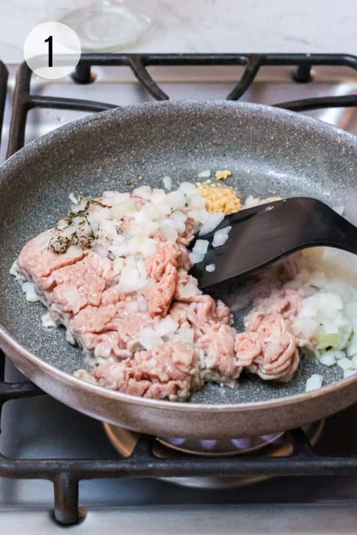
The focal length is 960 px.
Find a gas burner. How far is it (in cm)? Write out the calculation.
Location: (212, 450)
Endpoints: (117, 450), (317, 441)
Apparent size = √((317 - 117)² + (450 - 441)²) = 200 px
Actual size ≈ 13.9 cm
Distance from the camera = focal length · actual size / apparent size = 960 · 13.9 / 200 = 66.7 cm
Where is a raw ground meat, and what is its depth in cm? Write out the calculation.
Location: (160, 298)
Endpoints: (19, 272), (297, 362)
Apparent size = √((297 - 19)² + (362 - 272)²) = 292 px
Actual size ≈ 20.8 cm
Distance from the camera = focal length · actual size / apparent size = 960 · 20.8 / 292 = 68.4 cm
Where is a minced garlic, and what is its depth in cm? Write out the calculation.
Location: (220, 199)
Endpoints: (199, 192), (241, 207)
Apparent size = √((241 - 199)² + (207 - 192)²) = 45 px
Actual size ≈ 3.6 cm
Distance from the camera = focal length · actual size / apparent size = 960 · 3.6 / 45 = 76.8 cm
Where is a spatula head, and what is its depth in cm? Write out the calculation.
Location: (268, 237)
Endpoints: (193, 267), (335, 213)
Apparent size = √((335 - 193)² + (267 - 213)²) = 152 px
Actual size ≈ 11.4 cm
Distance from the camera = focal length · actual size / apparent size = 960 · 11.4 / 152 = 72.0 cm
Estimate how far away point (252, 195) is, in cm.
81.0
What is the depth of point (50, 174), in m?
0.79
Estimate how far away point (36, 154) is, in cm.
77.1
